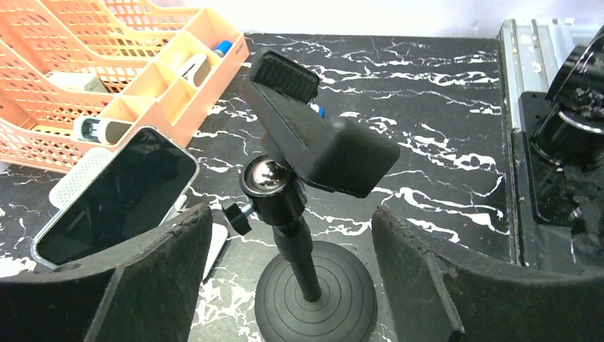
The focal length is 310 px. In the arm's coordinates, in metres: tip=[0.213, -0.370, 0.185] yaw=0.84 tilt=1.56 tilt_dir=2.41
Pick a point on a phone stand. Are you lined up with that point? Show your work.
Phone stand: pixel (315, 306)
Spot straight below the gripper: (291, 210)
Offset right in the image: about -0.002 m
Offset up in the image: about -0.001 m
Image right, in the arm's axes = (cos(yaw), sin(yaw)) = (cos(0.84), sin(0.84)) = (0.667, 0.745)
Image up, in the arm's axes = (-sin(yaw), cos(yaw)) = (-0.745, 0.667)
Move = offset right * image right + offset up * image up = -0.002 * (0.667, 0.745) + (-0.001) * (-0.745, 0.667) = (-0.001, -0.002) m
New position = tip + move = (0.213, -0.370) + (-0.001, -0.002) = (0.212, -0.372) m
Length of the move = sqrt((-0.001)^2 + (-0.002)^2) = 0.002 m
Lined up (within 0.02 m)? 0.002 < 0.02, so yes
